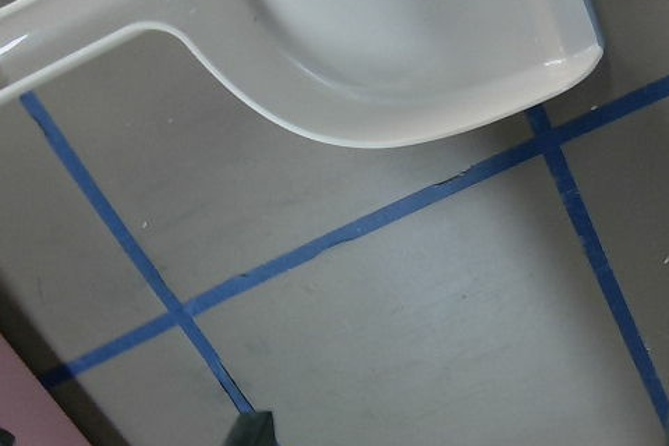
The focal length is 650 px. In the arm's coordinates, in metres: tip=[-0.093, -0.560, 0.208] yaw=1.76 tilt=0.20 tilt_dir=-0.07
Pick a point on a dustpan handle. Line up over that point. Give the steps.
Dustpan handle: at (45, 34)
Where the gripper would land: (471, 179)
Error right in the picture ~ -0.169 m
Error up in the picture ~ 0.083 m
Picture right, in the arm's axes = (cos(yaw), sin(yaw)) = (cos(1.76), sin(1.76)) = (-0.188, 0.982)
Picture up, in the arm's axes = (-sin(yaw), cos(yaw)) = (-0.982, -0.188)
Move = error right * picture right + error up * picture up = -0.169 * (-0.188, 0.982) + 0.083 * (-0.982, -0.188) = (-0.050, -0.182) m
Target = tip + move = (-0.093, -0.560) + (-0.050, -0.182) = (-0.143, -0.742) m
Length of the move = sqrt((-0.050)**2 + (-0.182)**2) = 0.189 m
Lined up already (within 0.02 m)? 0.189 >= 0.02, so no
